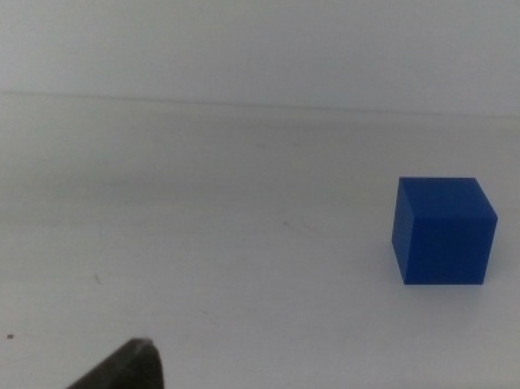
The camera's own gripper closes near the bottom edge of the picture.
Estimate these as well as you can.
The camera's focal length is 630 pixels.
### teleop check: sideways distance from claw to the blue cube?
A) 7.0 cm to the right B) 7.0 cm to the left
A

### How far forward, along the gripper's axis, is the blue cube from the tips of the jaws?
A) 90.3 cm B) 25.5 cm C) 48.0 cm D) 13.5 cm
B

